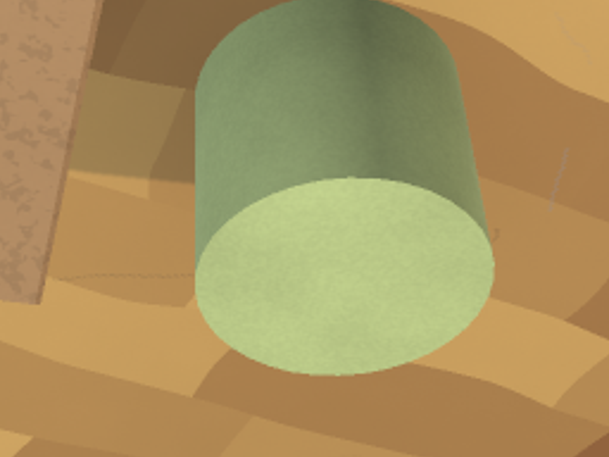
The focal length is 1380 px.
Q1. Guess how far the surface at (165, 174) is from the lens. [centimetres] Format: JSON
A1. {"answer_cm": 23.4}

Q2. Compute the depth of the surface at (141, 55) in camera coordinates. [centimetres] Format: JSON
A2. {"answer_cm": 21.5}

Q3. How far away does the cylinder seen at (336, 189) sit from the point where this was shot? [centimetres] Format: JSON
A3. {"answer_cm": 18.4}

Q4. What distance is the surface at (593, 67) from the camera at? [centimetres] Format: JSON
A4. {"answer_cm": 22.3}

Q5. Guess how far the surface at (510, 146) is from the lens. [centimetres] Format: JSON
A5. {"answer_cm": 23.4}

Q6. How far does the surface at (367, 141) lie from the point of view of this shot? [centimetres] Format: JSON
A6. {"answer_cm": 18.7}

